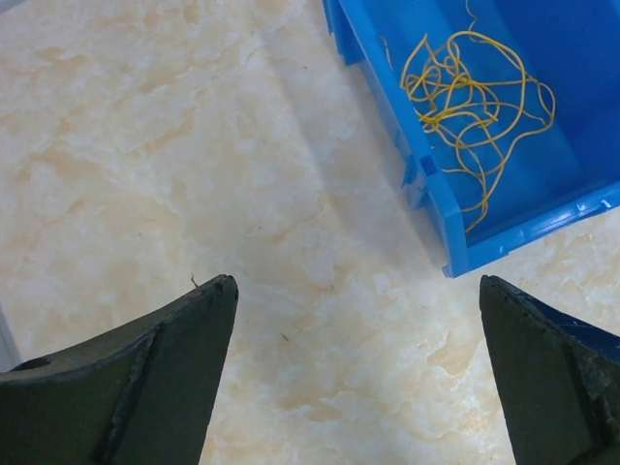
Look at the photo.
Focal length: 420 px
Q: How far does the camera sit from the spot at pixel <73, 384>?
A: About 7.0 centimetres.
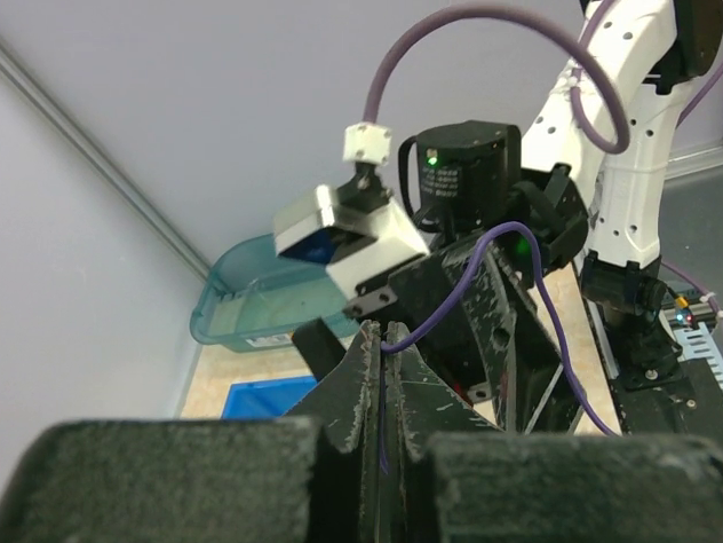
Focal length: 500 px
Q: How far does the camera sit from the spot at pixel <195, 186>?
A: About 92.3 centimetres.
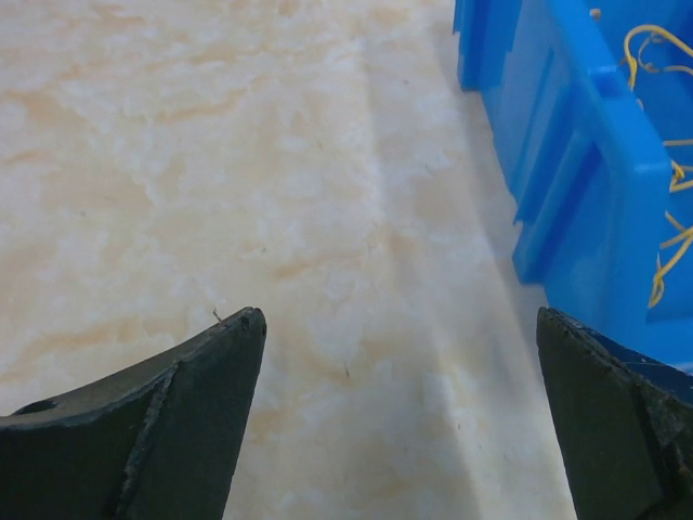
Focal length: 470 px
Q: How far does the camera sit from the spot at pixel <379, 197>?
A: About 25.1 centimetres.
